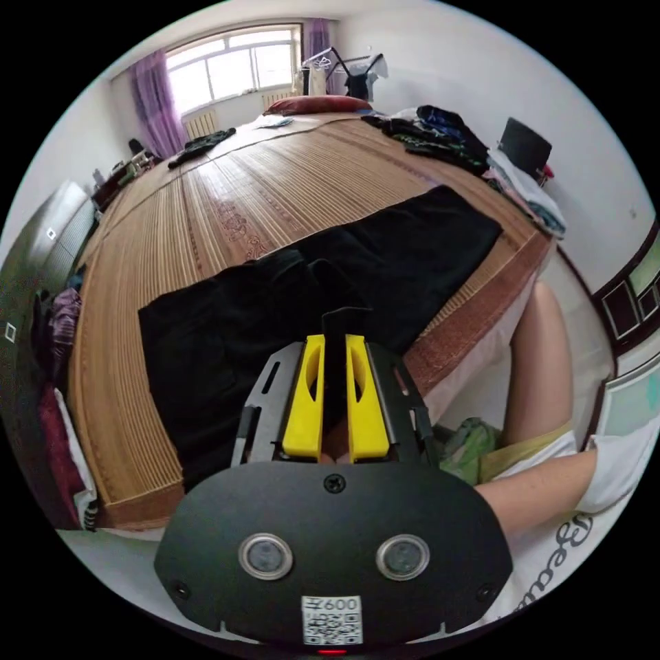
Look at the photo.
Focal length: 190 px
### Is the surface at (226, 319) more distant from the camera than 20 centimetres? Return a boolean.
True

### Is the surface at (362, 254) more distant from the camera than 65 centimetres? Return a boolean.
False

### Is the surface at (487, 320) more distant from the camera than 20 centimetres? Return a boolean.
True

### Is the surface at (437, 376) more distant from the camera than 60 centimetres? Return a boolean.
False

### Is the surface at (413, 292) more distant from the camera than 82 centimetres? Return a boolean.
False

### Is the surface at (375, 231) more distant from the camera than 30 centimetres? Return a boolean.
True

